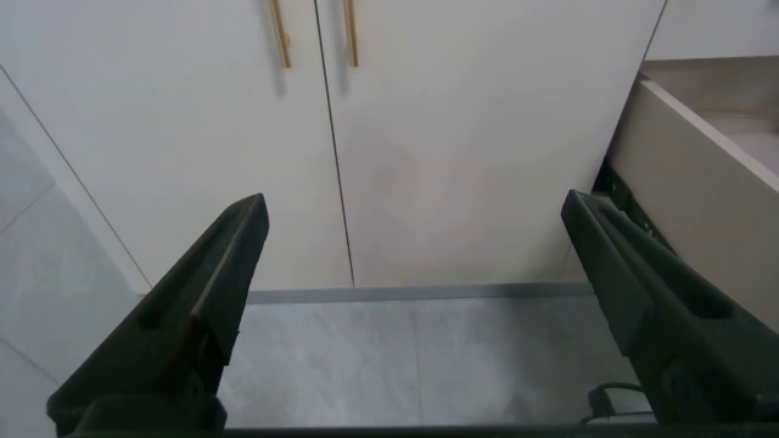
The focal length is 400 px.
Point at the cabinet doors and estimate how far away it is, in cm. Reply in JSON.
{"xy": [487, 134], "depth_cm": 55.1}
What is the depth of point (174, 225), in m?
0.645
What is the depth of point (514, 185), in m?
0.612
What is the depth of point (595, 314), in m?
0.834
